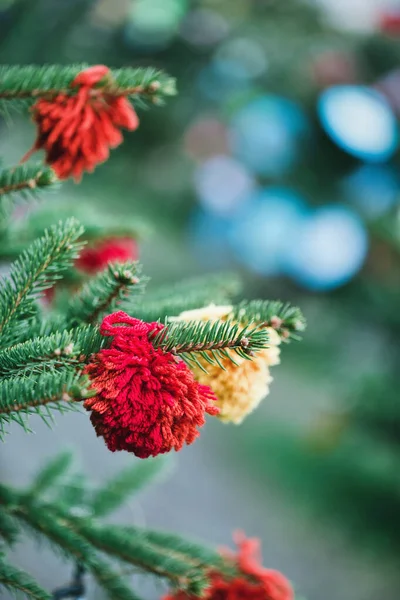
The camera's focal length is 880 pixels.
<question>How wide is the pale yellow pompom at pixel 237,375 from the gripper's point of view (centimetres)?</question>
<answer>6.1 centimetres</answer>
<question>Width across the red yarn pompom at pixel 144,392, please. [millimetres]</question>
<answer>53 millimetres</answer>
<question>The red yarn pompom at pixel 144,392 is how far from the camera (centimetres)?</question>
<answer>42.6 centimetres</answer>
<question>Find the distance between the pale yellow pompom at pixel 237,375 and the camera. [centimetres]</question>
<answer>47.0 centimetres</answer>
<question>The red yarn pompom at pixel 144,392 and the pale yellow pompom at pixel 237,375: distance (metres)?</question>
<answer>0.065 metres</answer>
